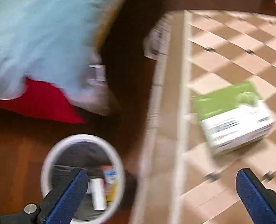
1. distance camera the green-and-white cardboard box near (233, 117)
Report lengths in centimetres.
About 20.0 cm from the camera.
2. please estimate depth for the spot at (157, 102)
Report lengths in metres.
Approximately 0.307 m.
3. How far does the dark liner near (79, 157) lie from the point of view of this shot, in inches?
It's about 22.5 in away.
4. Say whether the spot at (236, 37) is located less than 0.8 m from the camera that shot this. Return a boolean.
true
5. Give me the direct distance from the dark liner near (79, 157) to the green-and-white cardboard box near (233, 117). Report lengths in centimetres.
My estimate is 49.9 cm.
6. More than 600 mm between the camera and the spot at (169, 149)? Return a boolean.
false
